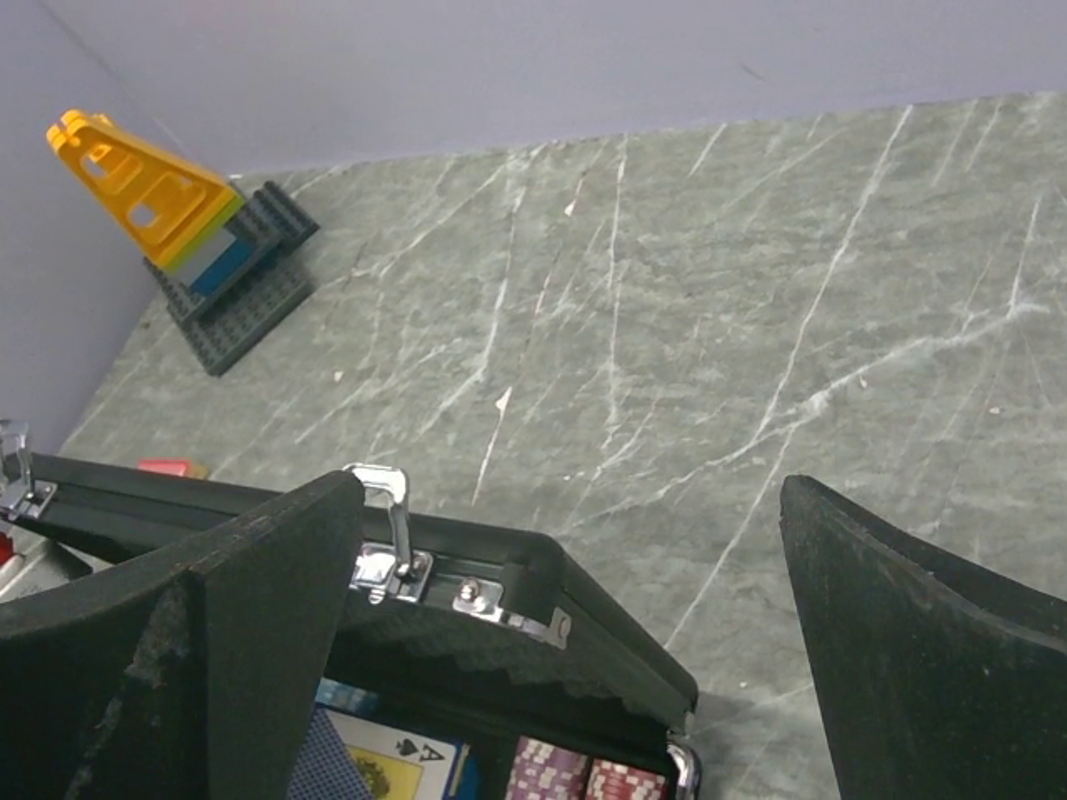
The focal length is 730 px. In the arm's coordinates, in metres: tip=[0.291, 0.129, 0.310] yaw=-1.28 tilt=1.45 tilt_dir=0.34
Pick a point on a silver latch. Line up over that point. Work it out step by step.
Silver latch: pixel (9, 495)
Where the gripper would land: (787, 716)
Error right in the image ≈ -0.274 m
Error up in the image ≈ 0.061 m
Image right, in the arm's axes = (cos(yaw), sin(yaw)) = (cos(-1.28), sin(-1.28)) = (0.287, -0.958)
Image up, in the arm's axes = (-sin(yaw), cos(yaw)) = (0.958, 0.287)
Move = error right × image right + error up × image up = -0.274 × (0.287, -0.958) + 0.061 × (0.958, 0.287) = (-0.020, 0.280) m
Goal = tip + move = (0.291, 0.129) + (-0.020, 0.280) = (0.271, 0.409) m
Length of the move = √((-0.020)² + 0.280²) = 0.281 m
Already lined up (within 0.02 m)? 0.281 ≥ 0.02, so no
